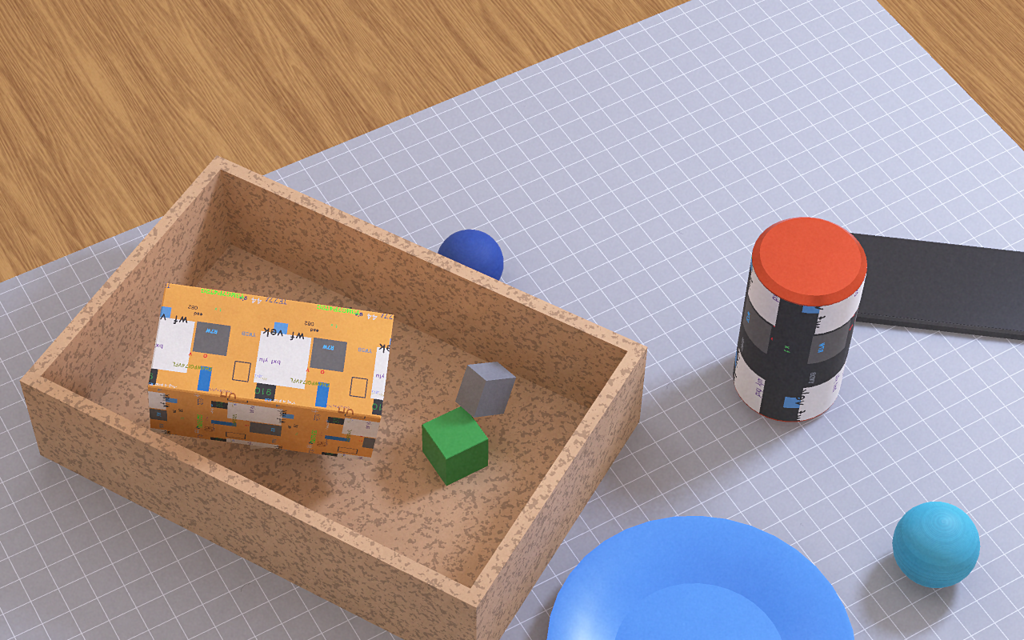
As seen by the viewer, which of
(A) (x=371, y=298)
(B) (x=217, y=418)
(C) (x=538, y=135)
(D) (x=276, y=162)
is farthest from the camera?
(D) (x=276, y=162)

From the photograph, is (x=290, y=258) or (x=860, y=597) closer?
(x=860, y=597)

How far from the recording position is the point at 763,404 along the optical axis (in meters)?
1.294

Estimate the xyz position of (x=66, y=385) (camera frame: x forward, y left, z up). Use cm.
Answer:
(125.7, 26.1, -3.8)

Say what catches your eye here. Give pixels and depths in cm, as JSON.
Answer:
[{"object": "ball", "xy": [936, 544], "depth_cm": 120.0}]

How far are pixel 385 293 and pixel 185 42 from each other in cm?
115.5

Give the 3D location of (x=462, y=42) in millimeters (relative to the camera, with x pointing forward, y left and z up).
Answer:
(2415, 55, 313)

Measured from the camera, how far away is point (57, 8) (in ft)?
8.000

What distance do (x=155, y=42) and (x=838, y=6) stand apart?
1085mm

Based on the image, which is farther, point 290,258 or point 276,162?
point 276,162

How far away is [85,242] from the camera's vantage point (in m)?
2.227

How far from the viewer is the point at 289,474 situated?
4.176ft

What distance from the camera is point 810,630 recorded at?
3.949ft

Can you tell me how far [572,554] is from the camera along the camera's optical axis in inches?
49.03

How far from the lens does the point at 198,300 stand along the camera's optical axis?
119.3 cm

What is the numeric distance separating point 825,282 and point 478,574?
25.9 cm

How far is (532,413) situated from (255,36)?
121.3 cm

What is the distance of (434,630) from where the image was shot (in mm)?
1180
